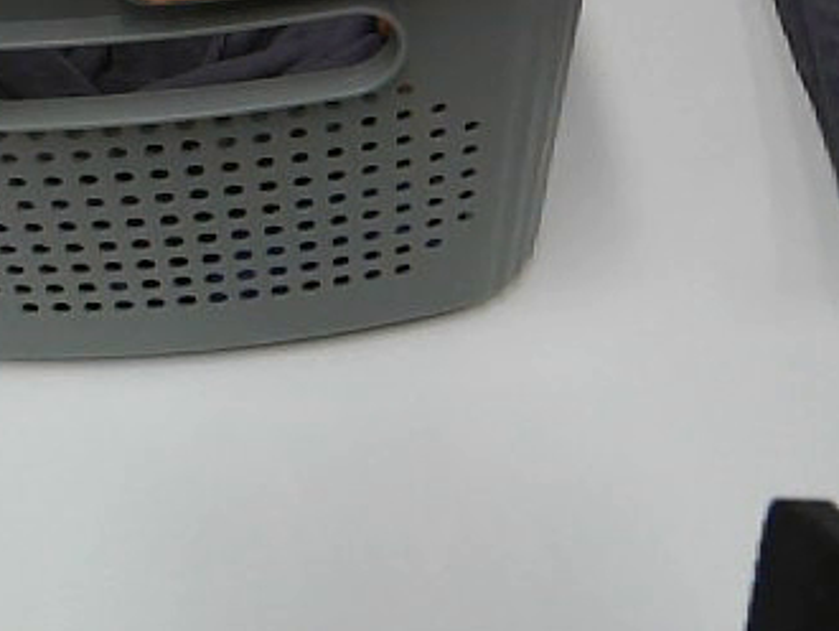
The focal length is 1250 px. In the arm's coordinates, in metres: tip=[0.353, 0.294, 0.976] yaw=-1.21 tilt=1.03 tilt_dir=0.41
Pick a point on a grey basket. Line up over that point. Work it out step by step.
Grey basket: at (202, 194)
Spot straight below the gripper: below the image
Offset right in the image: about -0.045 m
Offset up in the image: about 0.194 m
Image right, in the arm's axes = (cos(yaw), sin(yaw)) = (cos(-1.21), sin(-1.21)) = (0.353, -0.936)
Image up, in the arm's axes = (-sin(yaw), cos(yaw)) = (0.936, 0.353)
Move = offset right * image right + offset up * image up = -0.045 * (0.353, -0.936) + 0.194 * (0.936, 0.353) = (0.166, 0.111) m
Goal = tip + move = (0.353, 0.294) + (0.166, 0.111) = (0.519, 0.405) m
Length of the move = sqrt(0.166^2 + 0.111^2) = 0.200 m
Lined up before the move (within 0.02 m)? 0.200 >= 0.02, so no
